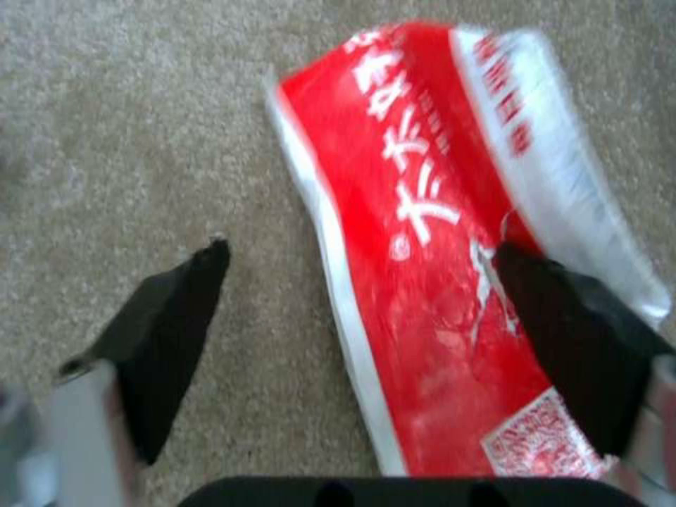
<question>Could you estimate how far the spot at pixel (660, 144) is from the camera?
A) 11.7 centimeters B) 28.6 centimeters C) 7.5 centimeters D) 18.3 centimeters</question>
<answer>D</answer>
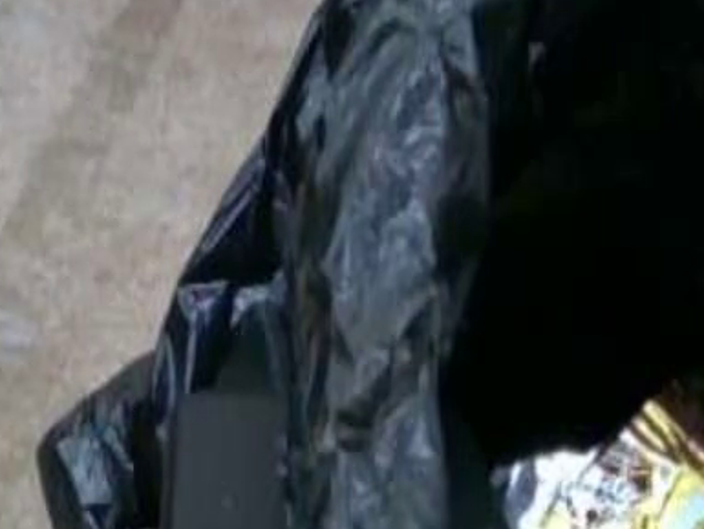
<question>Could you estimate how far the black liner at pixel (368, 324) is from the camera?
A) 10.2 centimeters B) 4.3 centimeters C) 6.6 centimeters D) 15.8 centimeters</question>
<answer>A</answer>
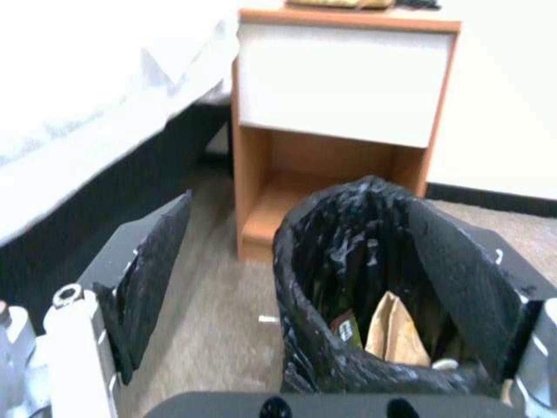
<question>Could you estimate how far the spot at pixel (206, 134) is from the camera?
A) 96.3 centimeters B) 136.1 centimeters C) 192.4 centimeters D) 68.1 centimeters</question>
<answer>D</answer>
